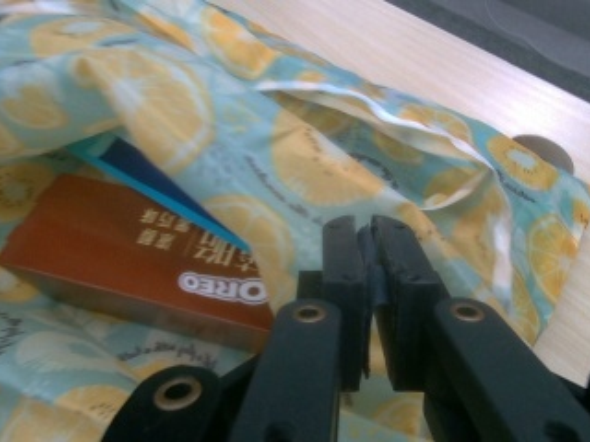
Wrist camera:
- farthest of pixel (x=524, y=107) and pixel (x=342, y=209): Pixel (x=524, y=107)
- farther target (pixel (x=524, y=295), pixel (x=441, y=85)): Pixel (x=441, y=85)
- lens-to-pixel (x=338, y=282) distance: 74 mm
